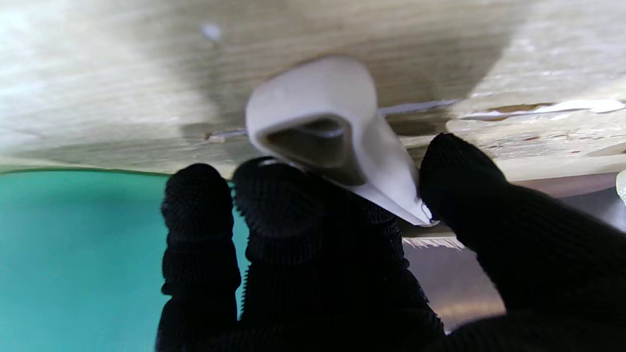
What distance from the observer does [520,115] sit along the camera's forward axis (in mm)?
79

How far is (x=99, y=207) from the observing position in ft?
0.350

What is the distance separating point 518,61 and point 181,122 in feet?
0.243

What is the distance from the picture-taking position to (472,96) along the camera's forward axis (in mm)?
64

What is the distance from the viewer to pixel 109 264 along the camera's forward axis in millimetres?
105

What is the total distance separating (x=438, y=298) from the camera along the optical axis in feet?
1.358

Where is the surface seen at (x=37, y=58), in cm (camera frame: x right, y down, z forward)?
(-4.1, -1.7, 3.8)

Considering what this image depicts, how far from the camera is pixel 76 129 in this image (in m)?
0.065

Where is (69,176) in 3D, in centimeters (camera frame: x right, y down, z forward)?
(-9.8, 0.1, 10.4)

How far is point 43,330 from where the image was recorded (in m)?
0.091

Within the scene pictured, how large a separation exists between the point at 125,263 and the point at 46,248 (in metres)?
0.026

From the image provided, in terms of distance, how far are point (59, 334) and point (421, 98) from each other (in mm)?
142

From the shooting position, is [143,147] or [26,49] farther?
[143,147]

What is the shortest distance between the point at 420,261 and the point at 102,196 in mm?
426

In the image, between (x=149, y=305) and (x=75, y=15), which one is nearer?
(x=75, y=15)

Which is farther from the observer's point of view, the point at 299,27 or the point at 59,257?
the point at 59,257

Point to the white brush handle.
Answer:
(337, 127)

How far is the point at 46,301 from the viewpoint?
0.305ft
